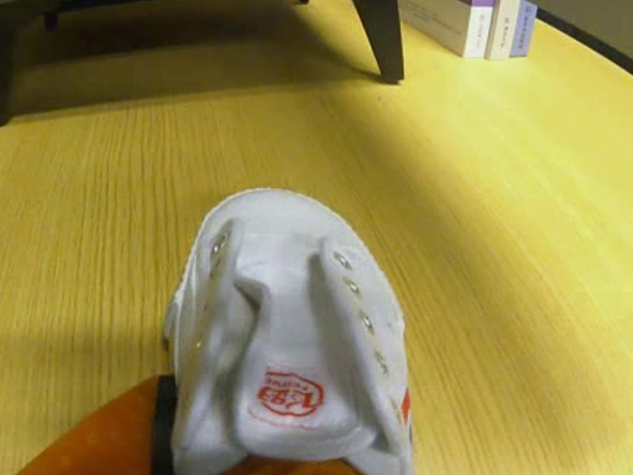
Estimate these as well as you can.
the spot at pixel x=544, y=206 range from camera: 28.2 centimeters
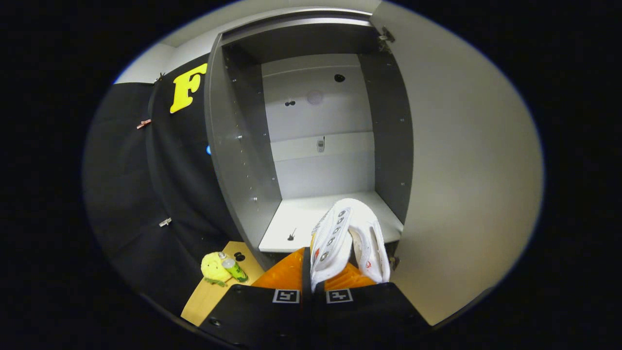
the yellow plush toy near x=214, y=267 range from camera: 45.7 centimeters
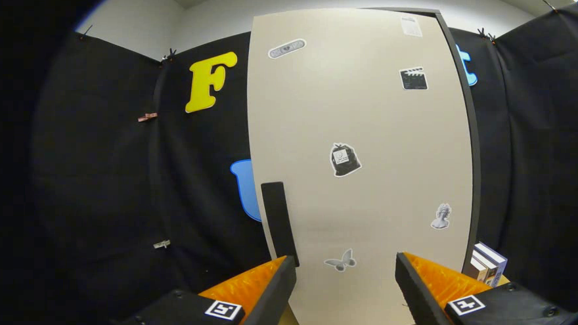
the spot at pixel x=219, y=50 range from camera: 92.1 centimeters
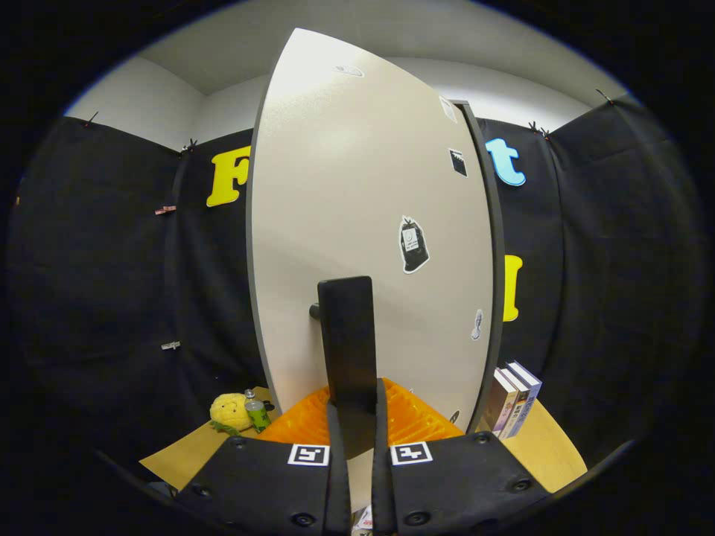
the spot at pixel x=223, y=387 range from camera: 86.3 centimeters
